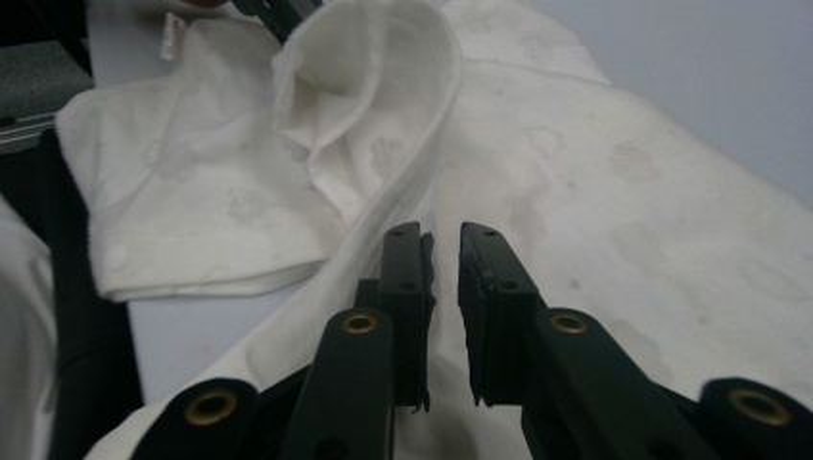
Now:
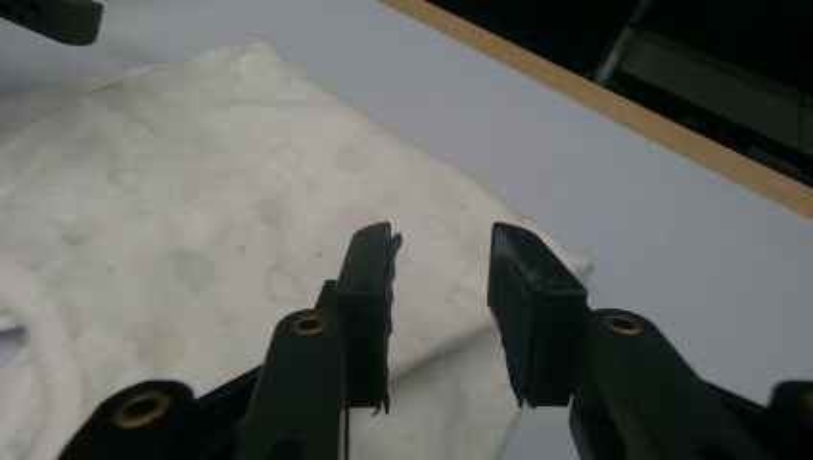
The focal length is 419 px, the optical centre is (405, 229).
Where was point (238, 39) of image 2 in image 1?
out of view
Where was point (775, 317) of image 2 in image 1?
out of view
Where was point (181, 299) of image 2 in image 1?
[645, 205]
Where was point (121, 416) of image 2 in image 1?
on the gripper
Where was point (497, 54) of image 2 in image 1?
out of view
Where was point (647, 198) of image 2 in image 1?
out of view
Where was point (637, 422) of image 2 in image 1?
on the gripper
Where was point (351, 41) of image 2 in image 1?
out of view
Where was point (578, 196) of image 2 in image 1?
out of view
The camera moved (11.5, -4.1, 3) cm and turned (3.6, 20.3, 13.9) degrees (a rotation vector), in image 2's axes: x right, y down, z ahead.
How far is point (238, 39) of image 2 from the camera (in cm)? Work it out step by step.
In image 1: out of view, so can't triangulate
Estimated depth: about 31.1 cm
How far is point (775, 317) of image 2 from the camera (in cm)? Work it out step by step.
In image 1: out of view, so can't triangulate
Estimated depth: about 21.6 cm
